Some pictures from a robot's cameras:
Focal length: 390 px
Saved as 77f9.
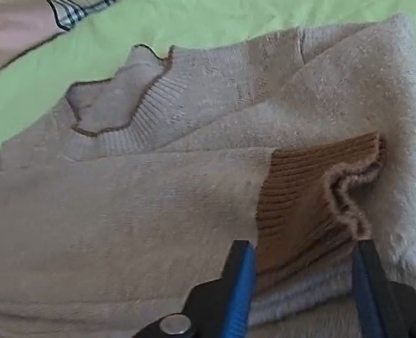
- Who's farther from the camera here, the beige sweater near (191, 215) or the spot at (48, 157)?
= spot at (48, 157)
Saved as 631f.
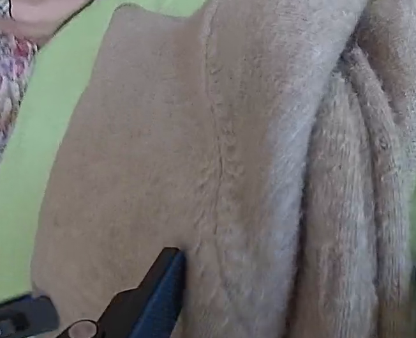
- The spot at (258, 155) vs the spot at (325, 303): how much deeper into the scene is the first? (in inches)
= 0.8
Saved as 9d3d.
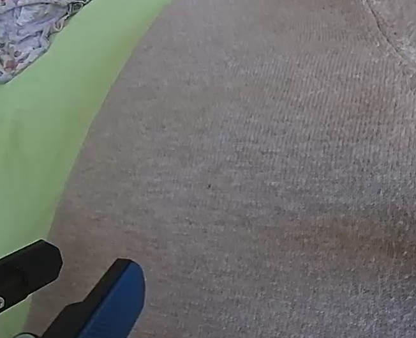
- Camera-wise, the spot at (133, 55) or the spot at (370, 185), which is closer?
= spot at (370, 185)
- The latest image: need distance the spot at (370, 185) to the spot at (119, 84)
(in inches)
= 6.5
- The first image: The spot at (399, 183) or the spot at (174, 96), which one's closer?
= spot at (399, 183)
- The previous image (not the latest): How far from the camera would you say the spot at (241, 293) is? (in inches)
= 4.2
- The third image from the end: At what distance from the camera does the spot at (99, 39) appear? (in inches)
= 17.7
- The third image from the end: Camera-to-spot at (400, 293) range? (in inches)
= 3.3
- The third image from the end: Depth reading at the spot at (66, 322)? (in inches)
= 8.5
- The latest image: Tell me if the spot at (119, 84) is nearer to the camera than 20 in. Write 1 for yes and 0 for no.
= 1
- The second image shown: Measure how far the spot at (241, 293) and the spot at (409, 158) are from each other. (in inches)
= 2.7
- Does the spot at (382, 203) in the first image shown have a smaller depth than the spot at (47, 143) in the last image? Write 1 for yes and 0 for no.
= 1
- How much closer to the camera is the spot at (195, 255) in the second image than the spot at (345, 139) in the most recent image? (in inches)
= 1.0
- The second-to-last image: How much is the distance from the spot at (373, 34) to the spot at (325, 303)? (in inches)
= 4.1
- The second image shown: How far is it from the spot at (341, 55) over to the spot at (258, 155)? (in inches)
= 2.1
